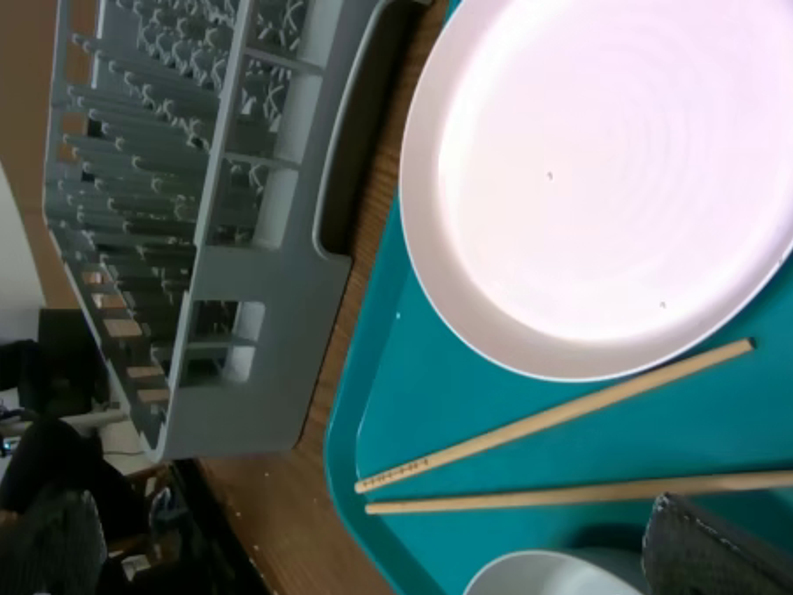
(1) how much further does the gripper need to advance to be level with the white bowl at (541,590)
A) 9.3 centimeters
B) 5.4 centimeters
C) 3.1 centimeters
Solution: A) 9.3 centimeters
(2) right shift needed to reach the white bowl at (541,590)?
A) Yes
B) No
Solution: A) Yes
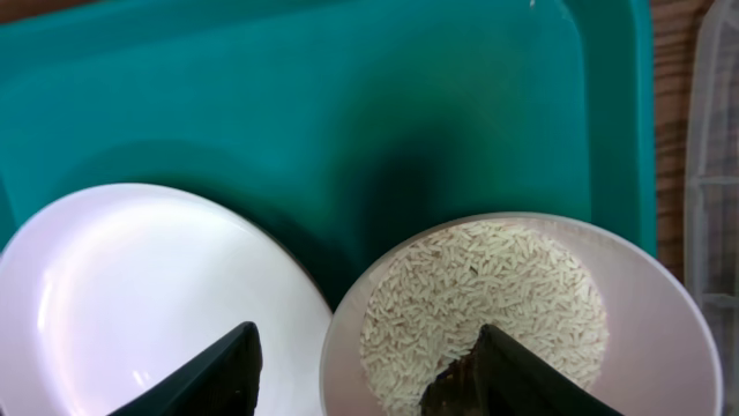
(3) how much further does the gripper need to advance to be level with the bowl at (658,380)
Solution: 1.8 centimeters
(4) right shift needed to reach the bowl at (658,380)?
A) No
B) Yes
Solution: B) Yes
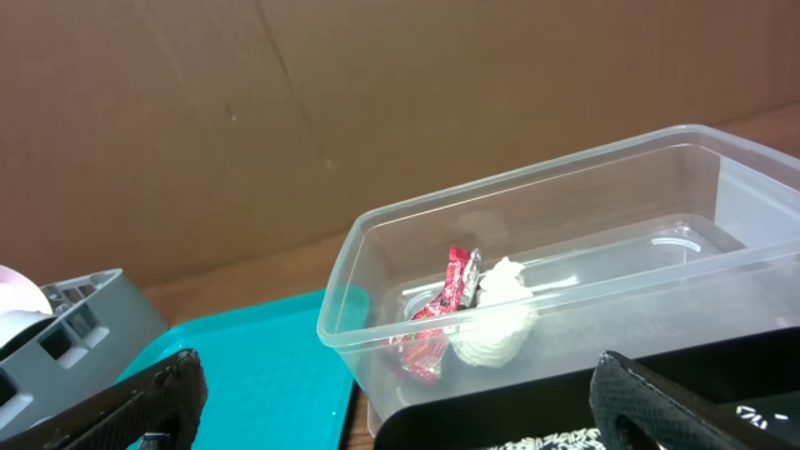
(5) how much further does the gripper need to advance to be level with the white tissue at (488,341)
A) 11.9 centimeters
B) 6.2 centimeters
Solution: A) 11.9 centimeters
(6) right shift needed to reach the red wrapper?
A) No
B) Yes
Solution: B) Yes
